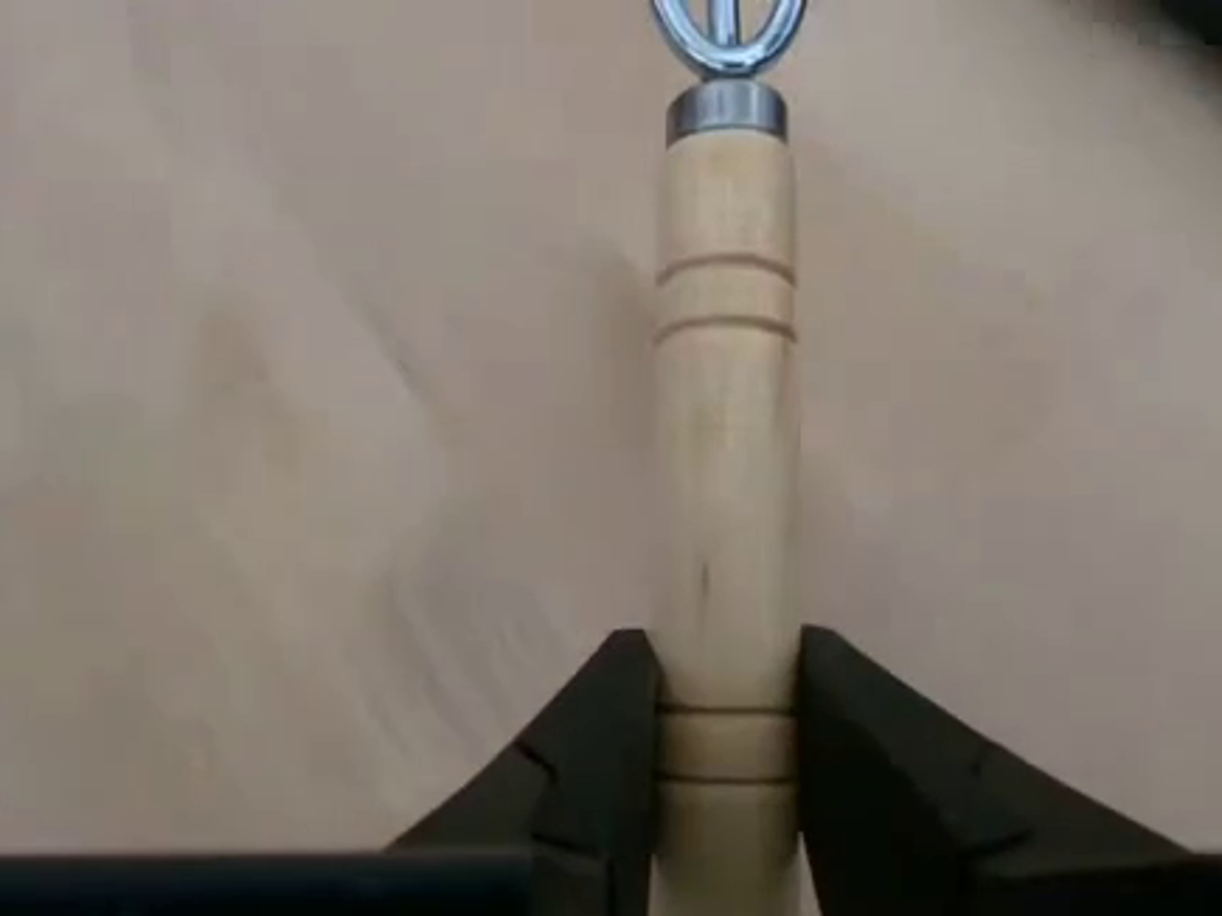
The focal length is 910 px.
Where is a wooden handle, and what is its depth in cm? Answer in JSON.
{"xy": [723, 605], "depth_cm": 9.5}
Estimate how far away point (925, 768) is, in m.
0.07
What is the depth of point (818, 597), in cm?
15.5
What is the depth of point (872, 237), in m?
0.18
